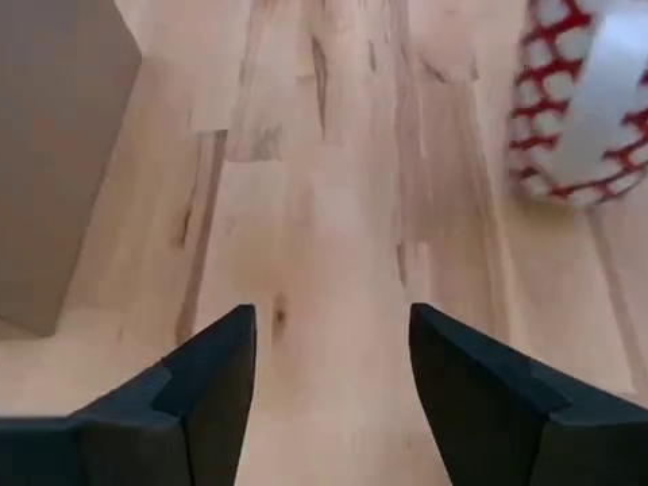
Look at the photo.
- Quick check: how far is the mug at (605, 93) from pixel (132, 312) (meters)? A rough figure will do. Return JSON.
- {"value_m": 0.26}
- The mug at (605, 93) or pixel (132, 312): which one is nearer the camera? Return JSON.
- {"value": "mug at (605, 93)"}
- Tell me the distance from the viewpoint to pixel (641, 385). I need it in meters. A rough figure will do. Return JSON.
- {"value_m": 0.22}
